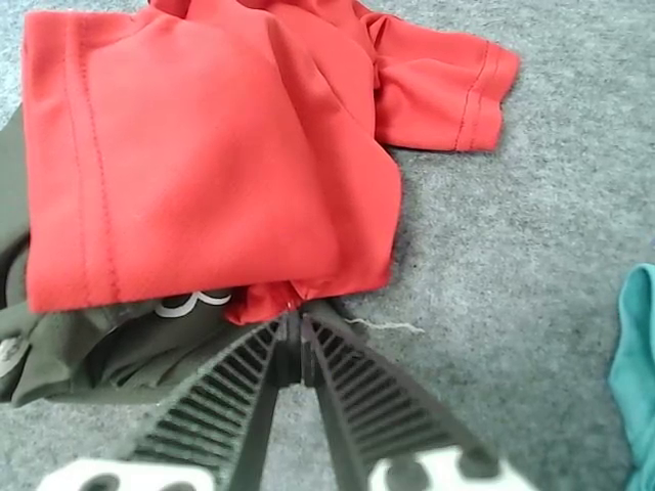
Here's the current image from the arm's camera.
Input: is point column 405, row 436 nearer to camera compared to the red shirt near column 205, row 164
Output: yep
